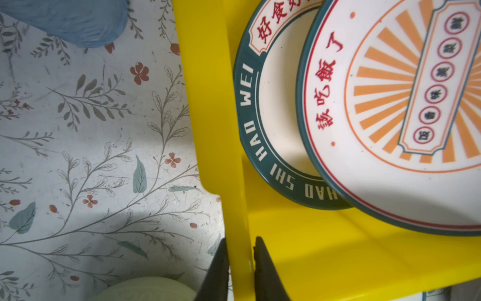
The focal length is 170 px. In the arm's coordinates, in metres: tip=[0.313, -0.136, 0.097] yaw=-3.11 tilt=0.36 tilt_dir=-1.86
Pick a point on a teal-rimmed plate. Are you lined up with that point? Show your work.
Teal-rimmed plate: at (273, 40)
Going straight down, the gripper lands at: (239, 248)
Gap right in the picture ≈ 0.034 m
Gap up in the picture ≈ 0.128 m
Picture right, in the arm's axes = (cos(yaw), sin(yaw)) = (cos(-3.11), sin(-3.11)) = (-1.000, -0.032)
Picture up, in the arm's axes = (-sin(yaw), cos(yaw)) = (0.032, -1.000)
Move = gap right × picture right + gap up × picture up = 0.034 × (-1.000, -0.032) + 0.128 × (0.032, -1.000) = (-0.030, -0.129) m
Target = tip + move = (0.313, -0.136) + (-0.030, -0.129) = (0.283, -0.265) m
Distance to move = √((-0.030)² + (-0.129)²) = 0.132 m
Lined up (within 0.02 m)? 0.132 ≥ 0.02, so no
